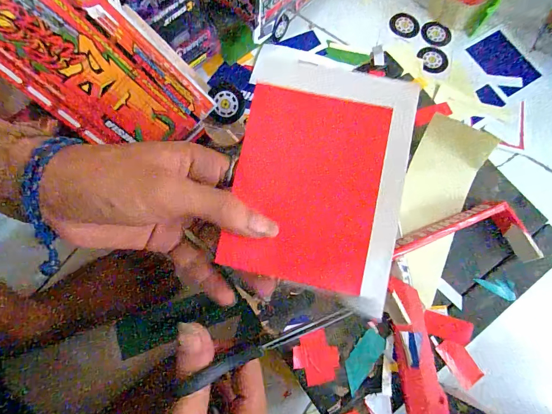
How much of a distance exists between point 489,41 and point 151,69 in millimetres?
603

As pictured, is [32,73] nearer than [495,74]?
Yes

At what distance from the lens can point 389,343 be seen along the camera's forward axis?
0.276 metres

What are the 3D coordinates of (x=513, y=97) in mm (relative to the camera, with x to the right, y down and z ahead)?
(416, -193, 585)

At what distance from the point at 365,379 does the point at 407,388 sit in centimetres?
3.4

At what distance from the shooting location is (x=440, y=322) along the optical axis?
28.6 centimetres

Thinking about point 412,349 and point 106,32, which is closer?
point 412,349

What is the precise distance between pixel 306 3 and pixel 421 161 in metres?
0.400

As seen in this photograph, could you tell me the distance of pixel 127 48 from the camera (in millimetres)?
356

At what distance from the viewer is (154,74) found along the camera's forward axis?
371 mm

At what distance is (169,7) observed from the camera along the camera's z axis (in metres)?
0.475

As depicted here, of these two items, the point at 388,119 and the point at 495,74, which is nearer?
the point at 388,119

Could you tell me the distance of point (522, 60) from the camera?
23.52 inches

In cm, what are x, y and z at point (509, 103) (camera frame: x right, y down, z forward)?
(40.6, -18.0, 58.0)

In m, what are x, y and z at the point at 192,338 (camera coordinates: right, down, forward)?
(-0.047, 0.074, 0.188)

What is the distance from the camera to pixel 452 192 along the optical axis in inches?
12.64

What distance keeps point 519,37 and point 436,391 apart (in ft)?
2.096

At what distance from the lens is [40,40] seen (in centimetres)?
33.5

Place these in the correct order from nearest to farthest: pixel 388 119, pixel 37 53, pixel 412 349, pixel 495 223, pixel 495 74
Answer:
pixel 388 119, pixel 412 349, pixel 495 223, pixel 37 53, pixel 495 74

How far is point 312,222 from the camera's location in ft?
0.767

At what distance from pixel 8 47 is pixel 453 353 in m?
0.506

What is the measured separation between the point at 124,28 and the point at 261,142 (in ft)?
0.800

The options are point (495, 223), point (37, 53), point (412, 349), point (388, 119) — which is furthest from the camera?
point (37, 53)
